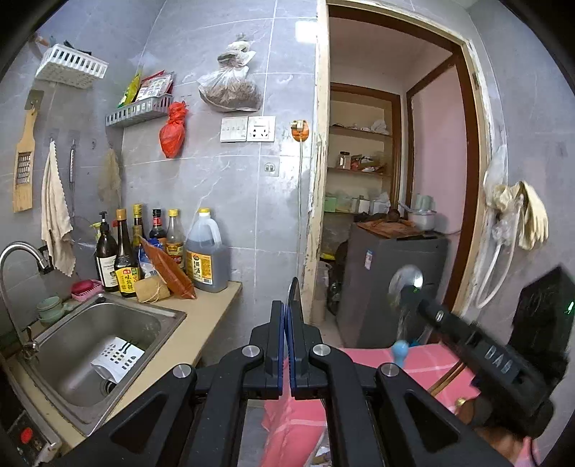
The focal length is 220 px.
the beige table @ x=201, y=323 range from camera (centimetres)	49.5
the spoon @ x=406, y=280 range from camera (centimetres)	16.3
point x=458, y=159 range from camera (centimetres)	89.8
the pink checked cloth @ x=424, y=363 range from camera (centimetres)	35.2
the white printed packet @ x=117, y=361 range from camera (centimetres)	39.7
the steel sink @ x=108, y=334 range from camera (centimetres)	49.4
